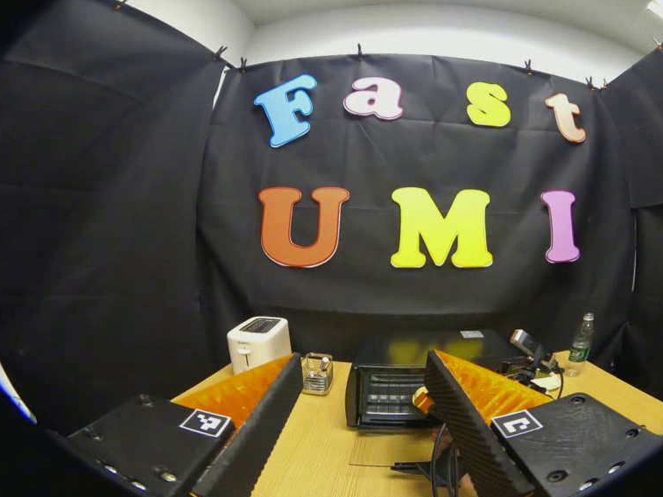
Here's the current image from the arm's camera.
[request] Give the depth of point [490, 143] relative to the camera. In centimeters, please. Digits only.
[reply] 82.2
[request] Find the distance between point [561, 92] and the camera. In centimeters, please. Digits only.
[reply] 75.7
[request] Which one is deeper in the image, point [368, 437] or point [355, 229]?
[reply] point [355, 229]
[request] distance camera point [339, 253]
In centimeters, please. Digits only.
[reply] 86.3
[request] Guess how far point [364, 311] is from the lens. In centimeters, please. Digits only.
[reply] 82.0
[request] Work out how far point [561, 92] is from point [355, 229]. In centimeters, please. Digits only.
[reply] 123.2
